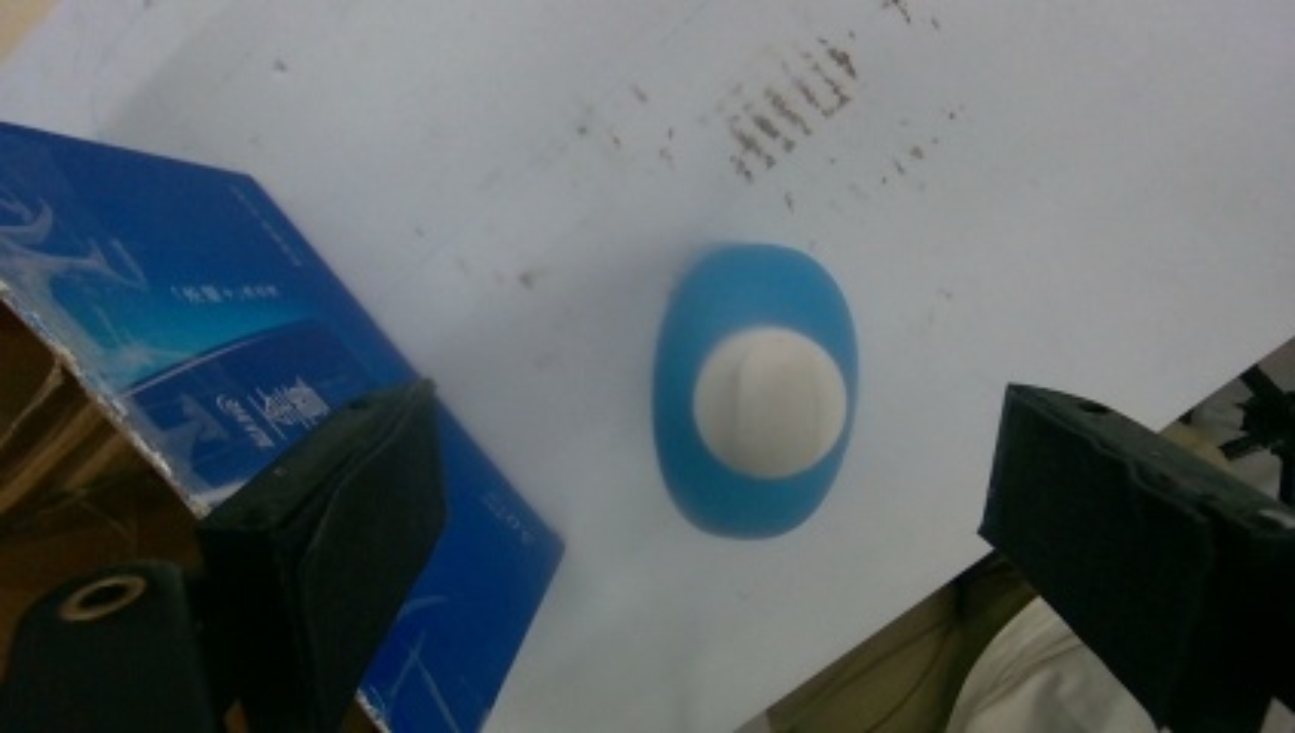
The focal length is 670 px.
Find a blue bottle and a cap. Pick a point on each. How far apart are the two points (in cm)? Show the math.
Blue bottle: at (719, 505), depth ≈ 16.9 cm
Cap: at (771, 401), depth ≈ 13.8 cm
Offset in the image plane ≈ 2.9 cm
Depth offset = 16.9 − 13.8 = 3.1 cm
Straight-line distance = √(offset in the image plane² + depth offset²) = √(2.9² + 3.1²) = 4.2 cm
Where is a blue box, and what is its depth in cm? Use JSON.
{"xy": [196, 368], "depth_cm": 20.7}
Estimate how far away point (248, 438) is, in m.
0.206
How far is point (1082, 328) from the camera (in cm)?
32.1
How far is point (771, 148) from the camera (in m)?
0.314
